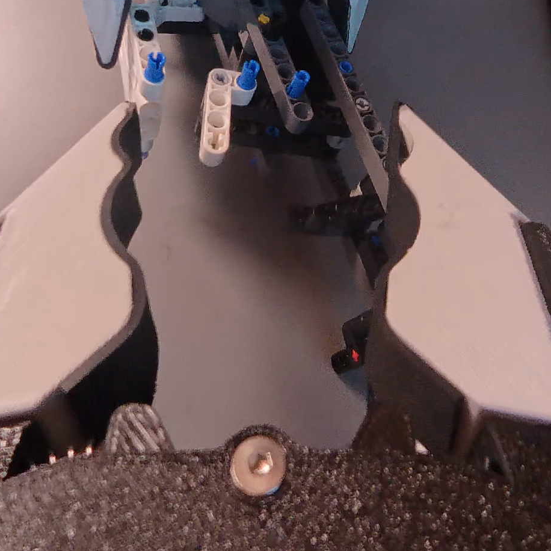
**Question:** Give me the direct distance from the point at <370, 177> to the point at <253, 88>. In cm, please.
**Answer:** That's roughly 4.6 cm.

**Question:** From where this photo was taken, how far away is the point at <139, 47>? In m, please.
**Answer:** 0.137 m or so.

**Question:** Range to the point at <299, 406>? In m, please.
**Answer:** It's about 0.200 m away.

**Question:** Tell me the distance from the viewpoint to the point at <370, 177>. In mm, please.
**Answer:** About 149 mm.

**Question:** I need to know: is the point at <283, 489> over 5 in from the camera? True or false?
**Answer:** False

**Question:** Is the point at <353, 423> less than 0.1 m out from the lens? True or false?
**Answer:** False

